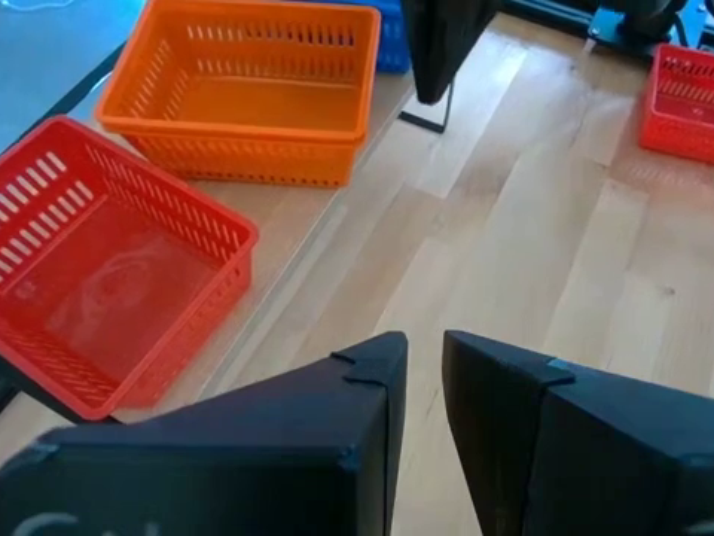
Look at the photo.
1. Checking: how far is the point at (521, 416) from the point at (585, 300), in inches? Number only.
16.6
2. How far away from the viewer does the point at (438, 109) sit, in inches? Number only.
22.2
3. Not the pixel distance, the real one: how far is the point at (75, 294) from the point at (438, 109), in inches? Number only.
16.9
